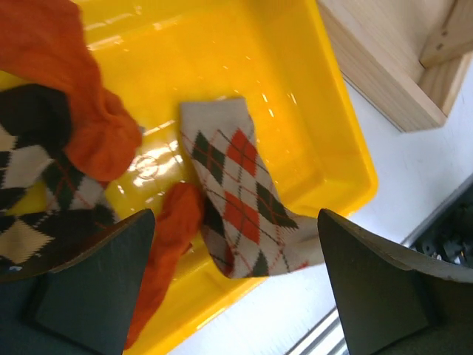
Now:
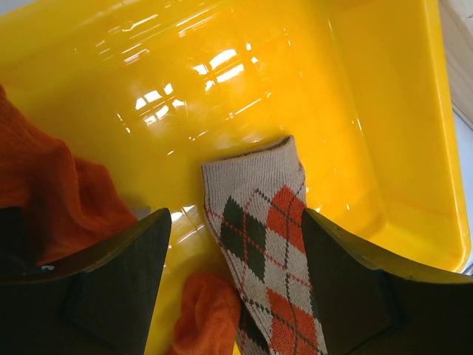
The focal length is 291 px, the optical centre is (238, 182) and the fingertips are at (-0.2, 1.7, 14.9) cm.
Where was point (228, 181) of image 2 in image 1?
[198, 117]
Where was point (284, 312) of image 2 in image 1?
[236, 203]
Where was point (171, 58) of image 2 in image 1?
[154, 37]
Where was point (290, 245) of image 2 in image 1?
[243, 170]
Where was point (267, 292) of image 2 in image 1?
[224, 192]
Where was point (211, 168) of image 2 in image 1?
[186, 106]
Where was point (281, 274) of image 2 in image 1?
[235, 184]
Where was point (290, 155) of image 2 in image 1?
[242, 107]
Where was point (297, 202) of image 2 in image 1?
[249, 145]
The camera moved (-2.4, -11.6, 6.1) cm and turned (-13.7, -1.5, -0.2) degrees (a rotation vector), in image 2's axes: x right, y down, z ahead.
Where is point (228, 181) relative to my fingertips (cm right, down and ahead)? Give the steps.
In image 1: (198, 117)
Lens distortion: small
Without the rotation = (198, 117) rotated by (13.7, 1.5, 0.2) degrees = (203, 38)
Shift in y = 38 - 181 = -143 px
Pixels from centre = 38 - 182 = -144 px
Depth = (focal length × move down - pixels from centre × move ahead) / shift = (291 × (-11.6) - (-144) × 6.1) / (-143) = (-3375.6 - (-878.4)) / (-143) = -2497.2 / (-143) = 17.5 cm
Right of the camera = (x - centre x) × depth / focal length = (228 - 238) × 17.5 / 291 = -0.6 cm
Down from the camera = (y - centre y) × depth / focal length = (181 - 182) × 17.5 / 291 = -0.1 cm
From the fingertips = (right, down, depth) - fingertips = (-0.6, -0.1, 17.5) - (-0.2, 1.7, 14.9) = (-0.4, -1.8, 2.6) cm
Between the fingers? no
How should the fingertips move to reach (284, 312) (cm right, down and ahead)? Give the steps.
In image 1: (236, 203)
Lens distortion: small
Without the rotation = (236, 203) rotated by (13.7, 1.5, 0.2) degrees = (244, 133)
Shift in y = 133 - 312 = -179 px
Pixels from centre = 133 - 182 = -49 px
Depth = (focal length × move down - pixels from centre × move ahead) / shift = (291 × (-11.6) - (-49) × 6.1) / (-179) = (-3375.6 - (-298.9)) / (-179) = -3076.7 / (-179) = 17.2 cm
Right of the camera = (x - centre x) × depth / focal length = (284 - 238) × 17.2 / 291 = 2.7 cm
Down from the camera = (y - centre y) × depth / focal length = (312 - 182) × 17.2 / 291 = 7.7 cm
From the fingertips = (right, down, depth) - fingertips = (2.7, 7.7, 17.2) - (-0.2, 1.7, 14.9) = (2.9, 6.0, 2.3) cm
Between the fingers? no
